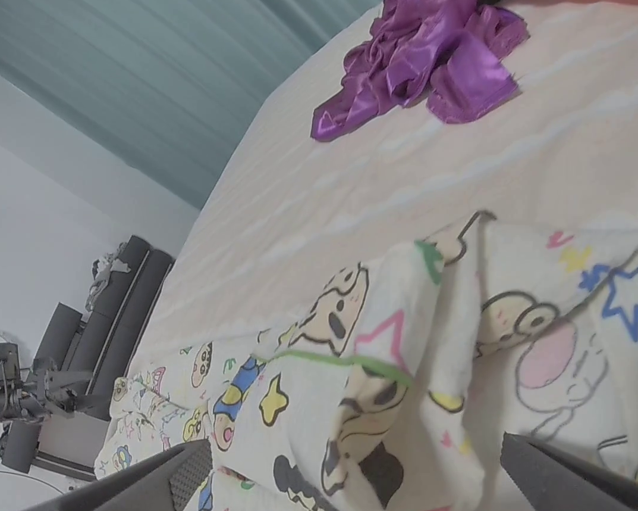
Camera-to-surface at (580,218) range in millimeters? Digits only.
106
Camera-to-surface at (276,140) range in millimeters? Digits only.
622
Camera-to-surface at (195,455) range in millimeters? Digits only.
80
